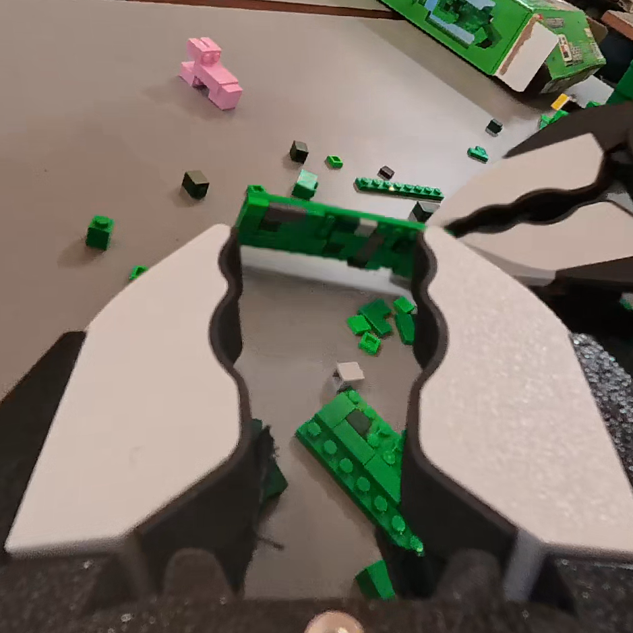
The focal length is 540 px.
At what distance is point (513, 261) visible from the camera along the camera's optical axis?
0.23 metres

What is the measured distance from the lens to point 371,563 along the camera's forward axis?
0.573ft

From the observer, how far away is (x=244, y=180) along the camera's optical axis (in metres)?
0.28

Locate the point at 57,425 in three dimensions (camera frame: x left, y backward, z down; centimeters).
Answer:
(3.6, -7.8, 1.5)

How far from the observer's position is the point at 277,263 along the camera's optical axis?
0.808ft

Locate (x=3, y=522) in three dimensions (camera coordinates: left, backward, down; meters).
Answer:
(0.037, -0.067, 0.024)

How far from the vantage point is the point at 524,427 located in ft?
0.25

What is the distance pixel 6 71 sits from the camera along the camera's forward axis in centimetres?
26.2

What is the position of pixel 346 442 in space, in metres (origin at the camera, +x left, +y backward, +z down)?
(-0.010, -0.190, 0.042)

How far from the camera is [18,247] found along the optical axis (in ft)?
0.65

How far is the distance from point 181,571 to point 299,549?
0.379 feet

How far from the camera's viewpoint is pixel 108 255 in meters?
0.21

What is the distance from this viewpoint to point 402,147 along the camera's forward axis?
0.38 metres
